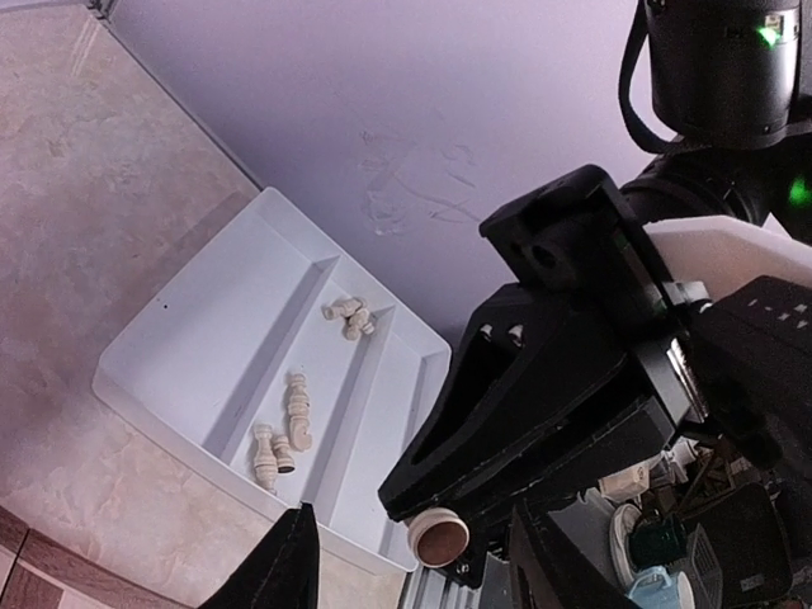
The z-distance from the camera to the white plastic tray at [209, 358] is 31 centimeters.
